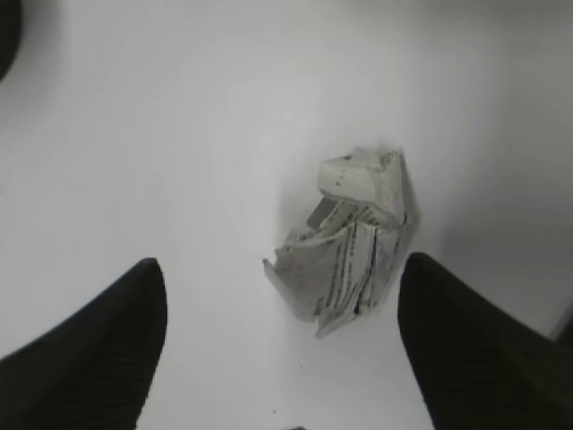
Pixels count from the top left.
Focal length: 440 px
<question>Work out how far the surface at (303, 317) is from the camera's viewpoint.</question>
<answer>Roughly 6.9 inches</answer>
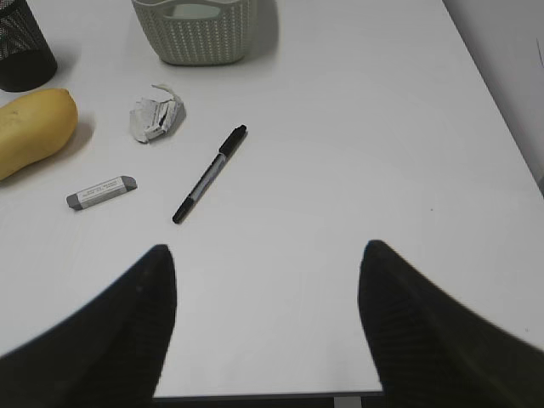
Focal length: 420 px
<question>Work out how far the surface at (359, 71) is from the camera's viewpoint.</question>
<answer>Roughly 20.8 inches</answer>
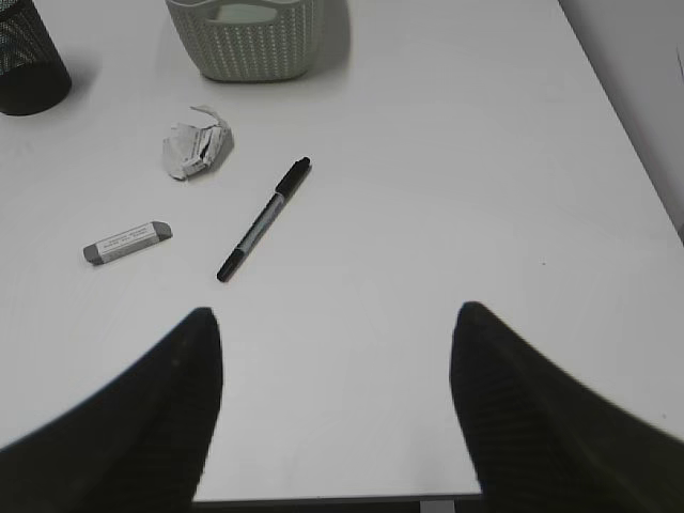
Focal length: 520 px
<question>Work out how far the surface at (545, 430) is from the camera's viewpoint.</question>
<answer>Roughly 2.9 inches</answer>
